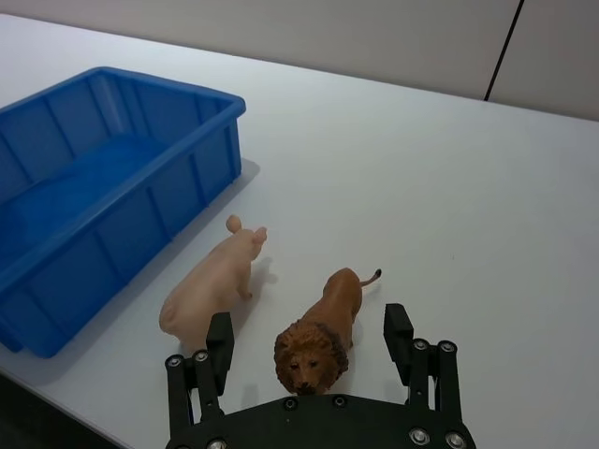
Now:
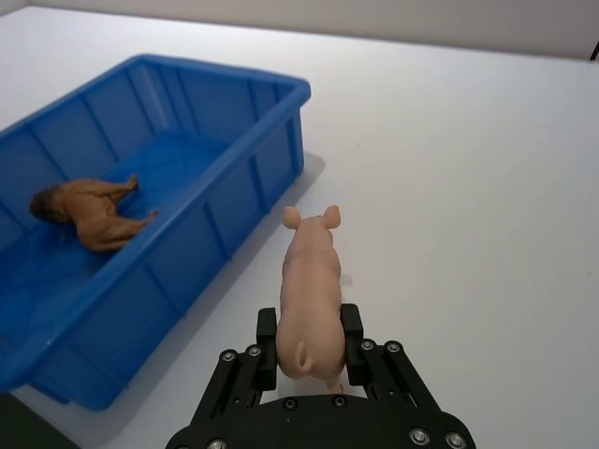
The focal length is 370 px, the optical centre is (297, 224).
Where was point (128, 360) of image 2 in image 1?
[75, 316]
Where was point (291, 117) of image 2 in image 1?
[228, 125]
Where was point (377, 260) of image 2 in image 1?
[294, 245]
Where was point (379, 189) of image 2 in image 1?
[302, 190]
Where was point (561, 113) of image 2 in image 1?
[453, 138]
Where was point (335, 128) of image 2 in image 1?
[272, 141]
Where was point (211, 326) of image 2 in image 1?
[150, 294]
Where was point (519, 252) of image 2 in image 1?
[405, 240]
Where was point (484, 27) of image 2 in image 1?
[402, 66]
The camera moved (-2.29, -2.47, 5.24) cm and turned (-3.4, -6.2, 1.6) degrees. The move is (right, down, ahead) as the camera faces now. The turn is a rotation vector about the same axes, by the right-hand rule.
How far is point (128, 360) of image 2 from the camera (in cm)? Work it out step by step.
Same point in image 1: (75, 316)
Lens distortion: small
With the camera's turn undone = (75, 316) rotated by (3.4, 6.2, -1.6) degrees = (131, 294)
Disparity in y = 294 - 360 = -66 px
Pixels from centre = 294 - 224 = 70 px
Depth = (focal length × move down - pixels from centre × move ahead) / disparity = (370 × (-2.47) - 70 × 5.24) / (-66) = (-913.9 - 366.8) / (-66) = -1280.7 / (-66) = 19.4 cm
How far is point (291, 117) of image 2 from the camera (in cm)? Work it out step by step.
Same point in image 1: (228, 125)
Lens distortion: small
With the camera's turn undone = (228, 125) rotated by (3.4, 6.2, -1.6) degrees = (265, 104)
Disparity in x = 265 - 291 = -26 px
Pixels from centre = 265 - 297 = -32 px
Depth = (focal length × move right - pixels from centre × move ahead) / disparity = (370 × (-2.29) - (-32) × 5.24) / (-26) = (-847.3 - (-167.68)) / (-26) = -679.62 / (-26) = 26.1 cm
